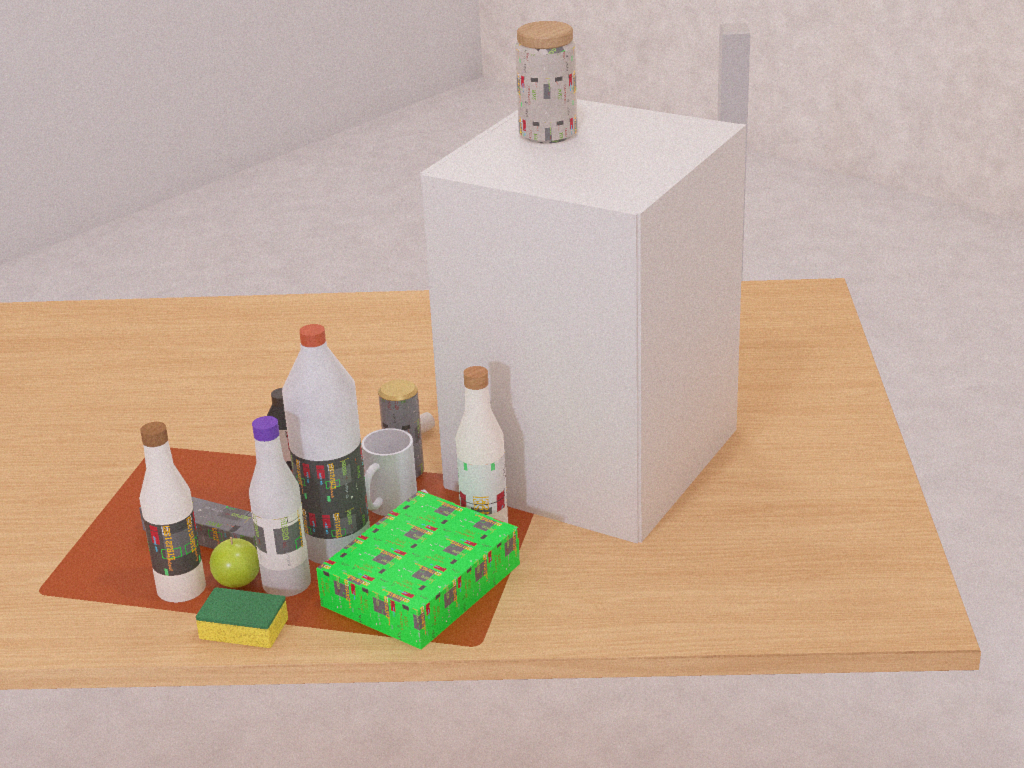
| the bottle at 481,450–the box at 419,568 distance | 17 cm |
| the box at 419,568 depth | 191 cm |
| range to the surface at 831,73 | 483 cm |
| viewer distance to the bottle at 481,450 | 199 cm |
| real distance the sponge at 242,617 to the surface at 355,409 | 28 cm |
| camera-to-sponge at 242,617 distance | 188 cm |
